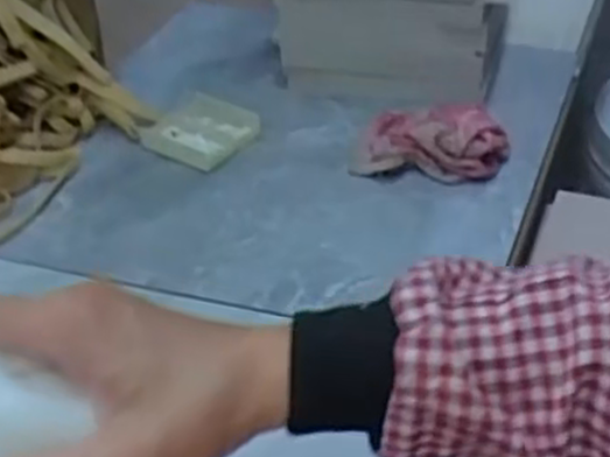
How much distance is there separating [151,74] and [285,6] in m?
0.15

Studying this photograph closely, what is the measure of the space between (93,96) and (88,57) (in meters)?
0.03

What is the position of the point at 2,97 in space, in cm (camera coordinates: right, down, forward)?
(-22.5, -9.9, 74.9)

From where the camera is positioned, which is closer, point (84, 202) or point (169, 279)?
point (169, 279)

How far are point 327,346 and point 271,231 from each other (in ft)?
1.01

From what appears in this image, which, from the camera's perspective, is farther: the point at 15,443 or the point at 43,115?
the point at 43,115

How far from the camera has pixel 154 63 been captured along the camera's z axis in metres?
0.86

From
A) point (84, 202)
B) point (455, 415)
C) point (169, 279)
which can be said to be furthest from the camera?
point (84, 202)

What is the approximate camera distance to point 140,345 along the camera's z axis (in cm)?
36.4

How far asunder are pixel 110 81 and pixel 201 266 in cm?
20.7

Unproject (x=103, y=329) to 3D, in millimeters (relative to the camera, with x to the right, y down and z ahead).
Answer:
(-75, 38, 362)

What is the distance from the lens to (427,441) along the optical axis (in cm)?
36.5

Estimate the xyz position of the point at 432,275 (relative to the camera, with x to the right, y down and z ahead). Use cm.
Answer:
(5.2, 1.9, 37.2)

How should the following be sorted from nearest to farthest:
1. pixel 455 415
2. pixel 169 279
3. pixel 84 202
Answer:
pixel 455 415 → pixel 169 279 → pixel 84 202

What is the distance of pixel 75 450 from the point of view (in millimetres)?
346

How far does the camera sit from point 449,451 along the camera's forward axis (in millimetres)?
375

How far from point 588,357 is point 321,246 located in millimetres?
331

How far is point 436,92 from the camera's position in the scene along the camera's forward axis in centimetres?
78.2

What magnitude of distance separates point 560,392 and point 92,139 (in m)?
0.52

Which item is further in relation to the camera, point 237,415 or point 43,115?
point 43,115

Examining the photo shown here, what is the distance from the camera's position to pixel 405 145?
69.5 centimetres

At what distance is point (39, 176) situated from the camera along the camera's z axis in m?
0.74

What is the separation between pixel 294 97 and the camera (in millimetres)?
806
